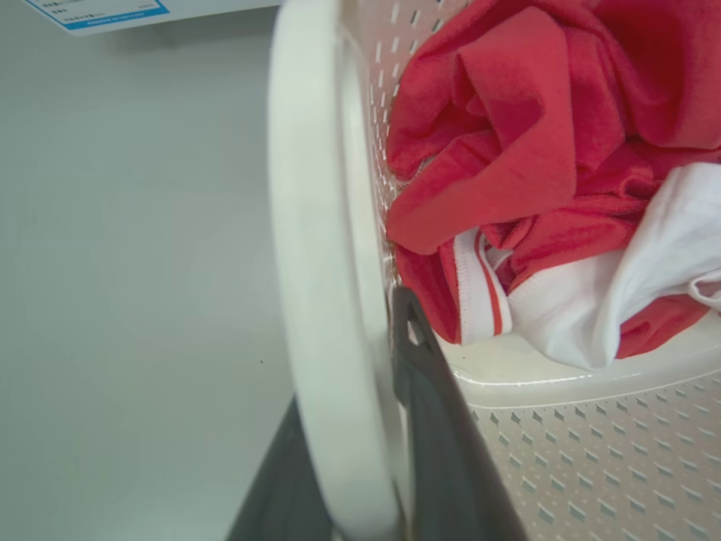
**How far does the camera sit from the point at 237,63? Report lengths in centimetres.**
23.9cm

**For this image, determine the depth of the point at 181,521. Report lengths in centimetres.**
24.0cm

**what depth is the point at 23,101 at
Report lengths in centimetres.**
23.5cm

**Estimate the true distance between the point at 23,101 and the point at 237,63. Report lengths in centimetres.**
14.1cm

